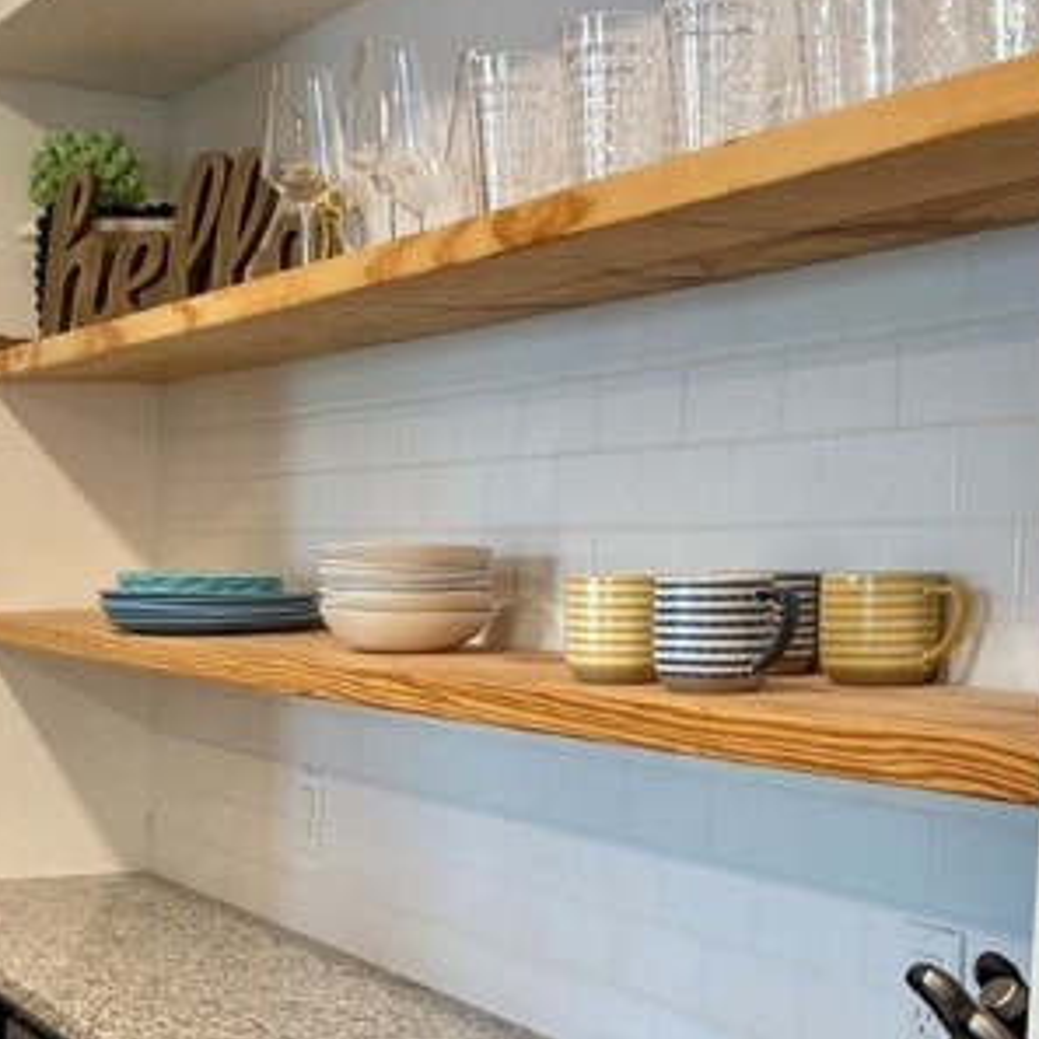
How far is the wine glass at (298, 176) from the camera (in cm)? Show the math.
Edges: (304, 68), (304, 263)
True size: about 23.9 cm
Size in the image = 263 - 68 = 195 px
Focal length: about 1980 px
Distance = focal length * true size / size in the image = 1980 * 23.9 / 195 = 242.7 cm
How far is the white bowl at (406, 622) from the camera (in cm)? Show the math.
Edges: (321, 618), (490, 622)
True size: about 19.2 cm
Size in the image = sqrt((490 - 321)^2 + (622 - 618)^2) = 169 px
Distance = focal length * true size / size in the image = 1980 * 19.2 / 169 = 224.9 cm
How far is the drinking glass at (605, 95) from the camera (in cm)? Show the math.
Edges: (605, 10), (620, 173)
True size: about 15.3 cm
Size in the image = sqrt((620 - 605)^2 + (173 - 10)^2) = 164 px
Distance = focal length * true size / size in the image = 1980 * 15.3 / 164 = 184.7 cm
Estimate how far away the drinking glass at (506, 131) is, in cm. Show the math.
Edges: (504, 51), (504, 210)
True size: about 15.9 cm
Size in the image = 210 - 51 = 159 px
Distance = focal length * true size / size in the image = 1980 * 15.9 / 159 = 198.0 cm
